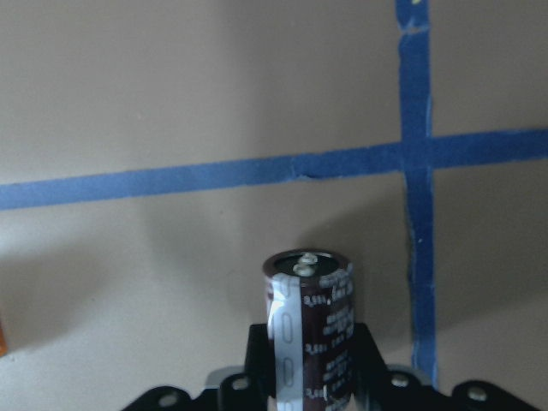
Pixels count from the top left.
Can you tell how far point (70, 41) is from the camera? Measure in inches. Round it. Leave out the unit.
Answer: 5
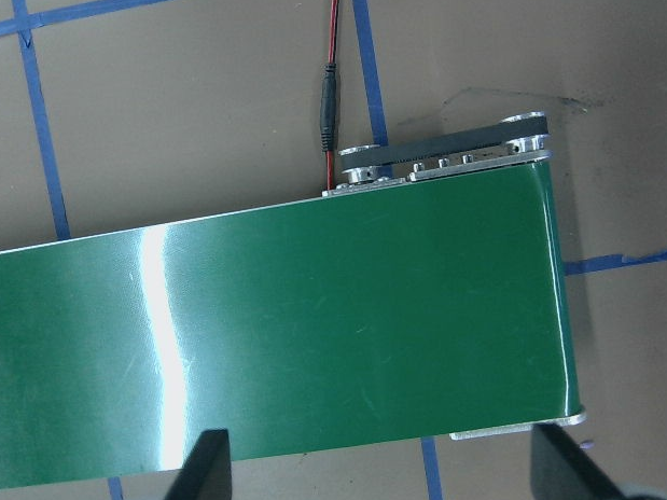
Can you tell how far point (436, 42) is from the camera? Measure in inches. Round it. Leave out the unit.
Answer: 14
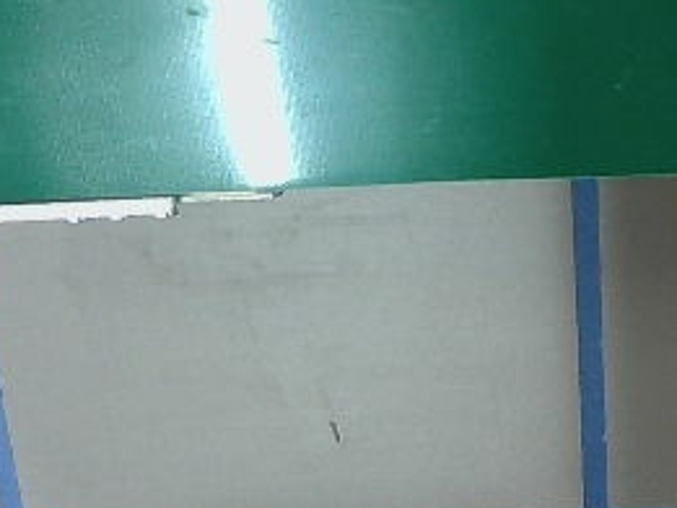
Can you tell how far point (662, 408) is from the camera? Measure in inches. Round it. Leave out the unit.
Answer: 18
